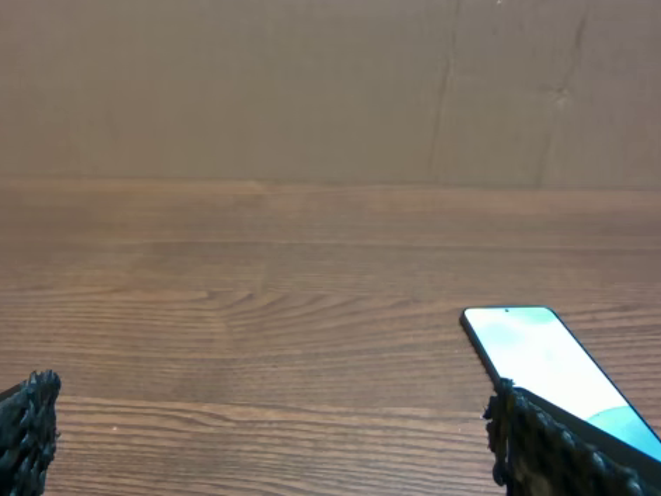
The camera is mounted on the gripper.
Q: How far forward until the jaws are level with the phone seen at (532, 353)? [cm] Digits only.
A: 18.9
Q: sideways move needed to align with the phone seen at (532, 353)? [cm] Digits only. Use signs: + is right.
A: +18.3
